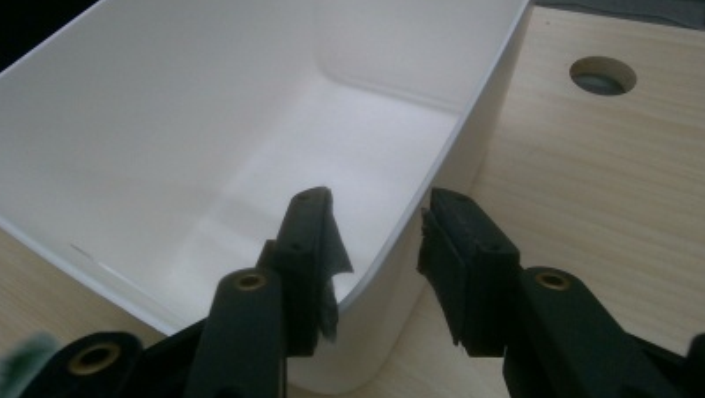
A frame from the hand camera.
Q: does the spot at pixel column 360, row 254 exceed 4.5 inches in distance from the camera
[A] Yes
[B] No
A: A
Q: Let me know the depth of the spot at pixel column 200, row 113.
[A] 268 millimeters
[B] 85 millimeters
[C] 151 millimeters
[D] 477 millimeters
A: A
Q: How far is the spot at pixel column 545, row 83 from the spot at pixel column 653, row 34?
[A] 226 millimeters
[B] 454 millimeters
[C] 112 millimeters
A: C
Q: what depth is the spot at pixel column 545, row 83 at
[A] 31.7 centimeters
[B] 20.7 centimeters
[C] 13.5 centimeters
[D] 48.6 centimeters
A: A
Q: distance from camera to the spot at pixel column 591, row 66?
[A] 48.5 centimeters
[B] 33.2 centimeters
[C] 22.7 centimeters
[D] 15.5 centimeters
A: B
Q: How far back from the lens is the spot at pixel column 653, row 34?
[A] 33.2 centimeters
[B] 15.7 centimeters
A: A
